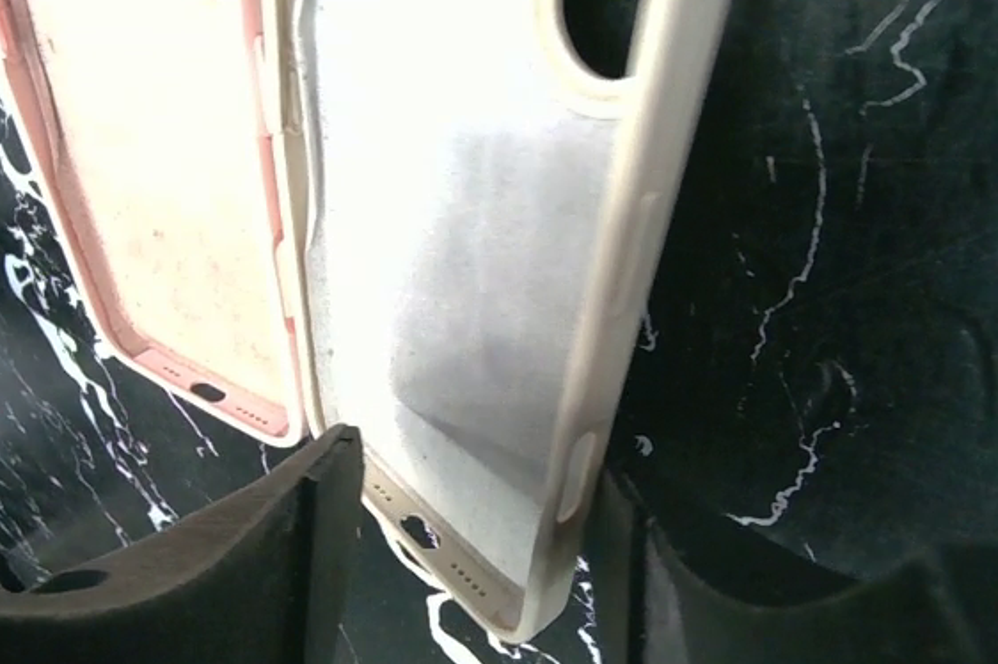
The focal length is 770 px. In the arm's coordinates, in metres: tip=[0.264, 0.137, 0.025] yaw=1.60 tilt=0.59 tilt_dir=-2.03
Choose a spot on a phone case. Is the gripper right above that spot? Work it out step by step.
Phone case: at (499, 169)
Spot straight below the gripper: (468, 441)
Offset right in the picture ~ 0.005 m
Offset up in the picture ~ 0.055 m
Picture right, in the arm's axes = (cos(yaw), sin(yaw)) = (cos(1.60), sin(1.60)) = (-0.029, 1.000)
Picture up, in the arm's axes = (-sin(yaw), cos(yaw)) = (-1.000, -0.029)
Move = offset right * picture right + offset up * picture up = 0.005 * (-0.029, 1.000) + 0.055 * (-1.000, -0.029) = (-0.055, 0.003) m
Goal = tip + move = (0.264, 0.137) + (-0.055, 0.003) = (0.209, 0.140) m
Distance to move = sqrt((-0.055)**2 + 0.003**2) = 0.055 m
Lined up (within 0.02 m)? 0.055 >= 0.02, so no
